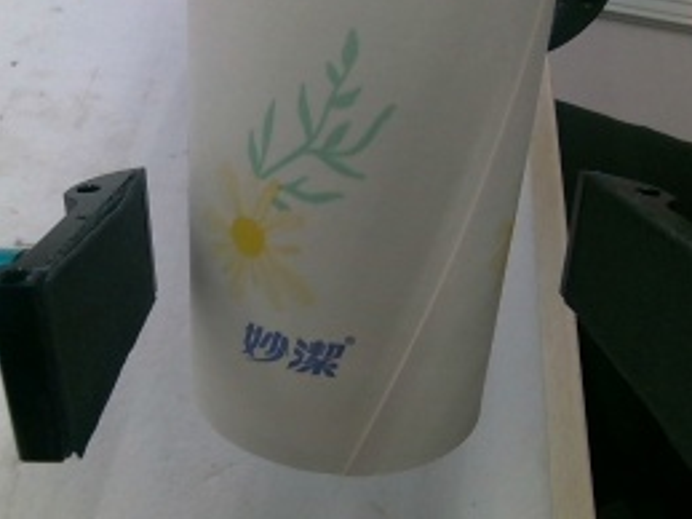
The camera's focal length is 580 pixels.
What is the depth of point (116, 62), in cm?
22.7
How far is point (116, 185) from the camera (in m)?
0.097
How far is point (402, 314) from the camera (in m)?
0.080
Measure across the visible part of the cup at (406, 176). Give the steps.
Actual span ≈ 4.7 cm
Edges: (191, 176), (522, 176)
Span in the image = 522 − 191 = 331 px
